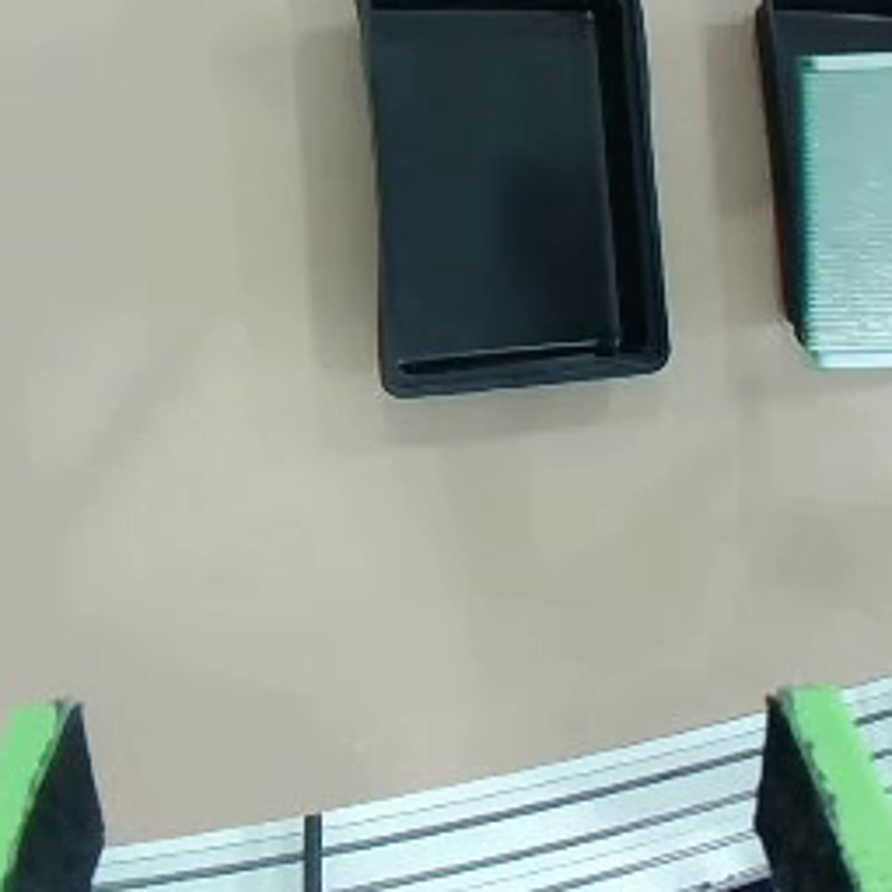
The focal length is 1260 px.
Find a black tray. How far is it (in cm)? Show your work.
Location: (508, 92)
Edges: (380, 184), (649, 166)
Size in the image = sqrt((649 - 380)^2 + (184 - 166)^2) = 270 px
Actual size ≈ 12.7 cm
Distance from the camera = focal length * actual size / size in the image = 1260 * 12.7 / 270 = 59.3 cm
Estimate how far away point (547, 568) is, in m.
0.598
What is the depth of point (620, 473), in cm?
60.9
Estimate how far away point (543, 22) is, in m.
0.594
